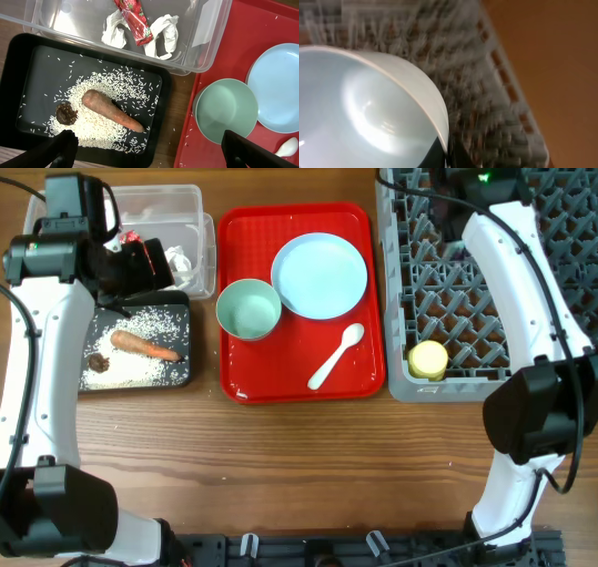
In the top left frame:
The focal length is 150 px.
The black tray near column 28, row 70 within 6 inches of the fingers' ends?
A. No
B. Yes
A.
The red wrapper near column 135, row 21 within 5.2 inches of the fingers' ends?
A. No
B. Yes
A.
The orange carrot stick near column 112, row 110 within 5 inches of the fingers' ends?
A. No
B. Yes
A.
